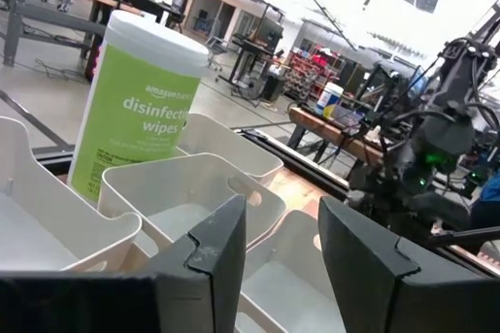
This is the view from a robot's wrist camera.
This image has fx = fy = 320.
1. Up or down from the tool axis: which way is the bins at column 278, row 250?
down
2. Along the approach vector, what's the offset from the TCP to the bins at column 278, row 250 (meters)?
0.251
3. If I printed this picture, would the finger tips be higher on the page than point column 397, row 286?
yes
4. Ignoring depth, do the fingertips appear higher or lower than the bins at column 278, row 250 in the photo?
higher
